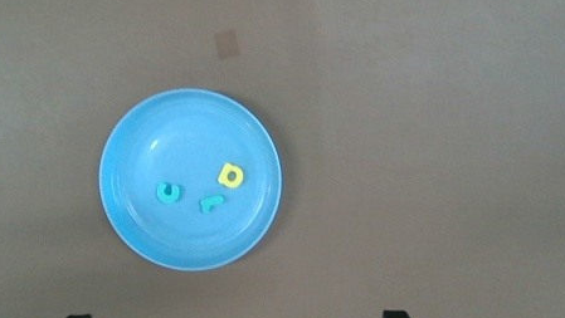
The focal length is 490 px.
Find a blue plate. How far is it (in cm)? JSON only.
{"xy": [190, 215], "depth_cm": 54.8}
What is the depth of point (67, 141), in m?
0.550
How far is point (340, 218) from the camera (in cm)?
55.2
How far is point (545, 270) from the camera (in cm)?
55.3
